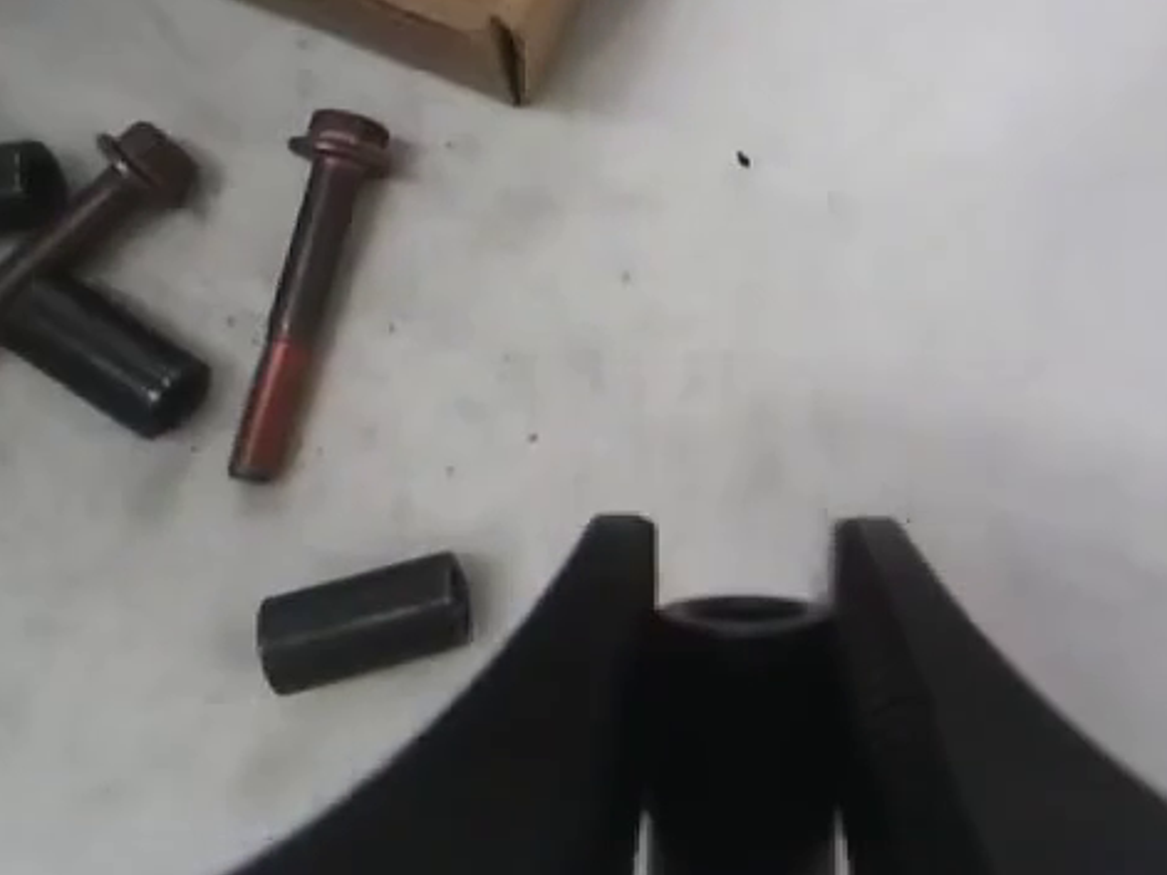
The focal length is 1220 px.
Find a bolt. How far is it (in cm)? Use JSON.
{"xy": [343, 145], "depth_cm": 23.4}
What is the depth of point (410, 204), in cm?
24.6
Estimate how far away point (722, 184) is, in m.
0.251
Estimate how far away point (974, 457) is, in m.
0.240
